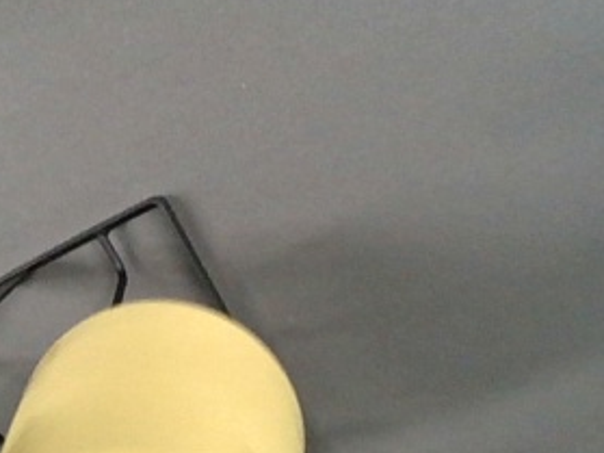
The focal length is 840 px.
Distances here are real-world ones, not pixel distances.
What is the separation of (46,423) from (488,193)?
21.2 centimetres

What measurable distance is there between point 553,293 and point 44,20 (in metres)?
0.22

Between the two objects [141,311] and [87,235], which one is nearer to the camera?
[141,311]

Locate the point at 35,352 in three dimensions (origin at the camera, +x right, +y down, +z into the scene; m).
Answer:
(-0.106, 0.050, 0.323)

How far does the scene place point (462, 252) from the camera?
0.33 metres

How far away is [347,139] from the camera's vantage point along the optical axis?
317 millimetres

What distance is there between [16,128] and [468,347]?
7.55 inches

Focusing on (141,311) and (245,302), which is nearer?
(141,311)

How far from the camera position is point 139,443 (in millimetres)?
144

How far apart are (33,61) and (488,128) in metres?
0.17

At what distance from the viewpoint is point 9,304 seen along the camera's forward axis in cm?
31.8

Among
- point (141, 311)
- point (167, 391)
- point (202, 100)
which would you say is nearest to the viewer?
point (167, 391)

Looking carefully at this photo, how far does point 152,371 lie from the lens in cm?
17.1

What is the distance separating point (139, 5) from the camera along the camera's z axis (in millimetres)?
303

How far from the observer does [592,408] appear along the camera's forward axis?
341mm

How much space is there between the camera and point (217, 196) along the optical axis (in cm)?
31.7

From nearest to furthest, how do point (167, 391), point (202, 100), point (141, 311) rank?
1. point (167, 391)
2. point (141, 311)
3. point (202, 100)

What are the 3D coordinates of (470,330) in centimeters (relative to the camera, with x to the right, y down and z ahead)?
(6.2, 3.9, 33.3)

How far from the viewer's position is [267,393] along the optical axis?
0.19m

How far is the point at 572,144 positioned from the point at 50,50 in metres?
0.20

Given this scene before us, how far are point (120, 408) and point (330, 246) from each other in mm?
176

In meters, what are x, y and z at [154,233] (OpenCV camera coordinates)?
(-0.057, 0.002, 0.318)

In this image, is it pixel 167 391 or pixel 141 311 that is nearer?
pixel 167 391
